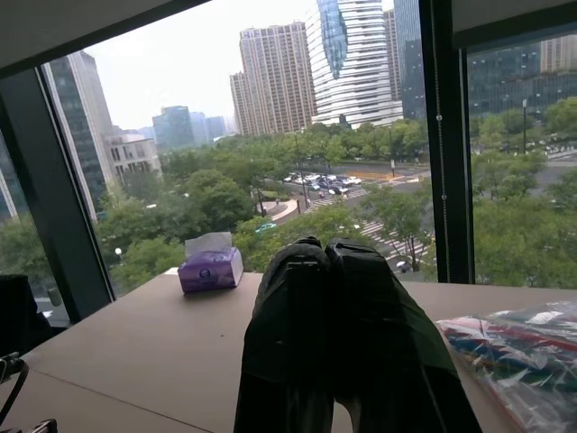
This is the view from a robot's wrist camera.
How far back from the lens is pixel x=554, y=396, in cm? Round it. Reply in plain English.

Pixel x=554, y=396 sits 34 cm from the camera.

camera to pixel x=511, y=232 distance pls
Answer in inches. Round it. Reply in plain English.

Seen from the camera, pixel x=511, y=232 lies at a depth of 36 in.

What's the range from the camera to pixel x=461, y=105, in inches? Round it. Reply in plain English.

The estimated depth of pixel x=461, y=105 from the camera is 32 in.

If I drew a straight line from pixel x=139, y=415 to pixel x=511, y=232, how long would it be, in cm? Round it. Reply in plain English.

The vector from pixel x=139, y=415 to pixel x=511, y=232 has a length of 93 cm.

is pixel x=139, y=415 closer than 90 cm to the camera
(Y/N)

Y

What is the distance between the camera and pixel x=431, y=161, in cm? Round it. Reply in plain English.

In this image, the depth of pixel x=431, y=161 is roughly 90 cm.

